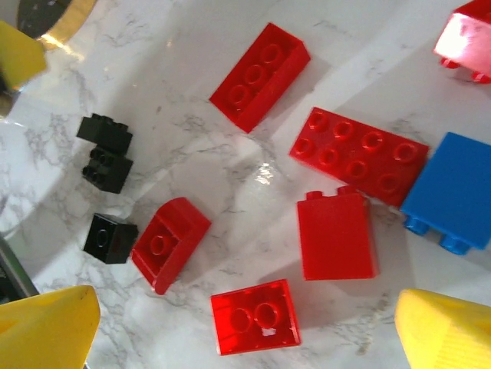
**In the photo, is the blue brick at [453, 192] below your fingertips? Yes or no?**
No.

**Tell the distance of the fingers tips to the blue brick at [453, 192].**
Approximately 93 millimetres.

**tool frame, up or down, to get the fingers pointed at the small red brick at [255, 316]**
Down.

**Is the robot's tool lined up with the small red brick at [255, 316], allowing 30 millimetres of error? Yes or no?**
No.

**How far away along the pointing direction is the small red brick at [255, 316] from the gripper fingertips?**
Approximately 47 millimetres.

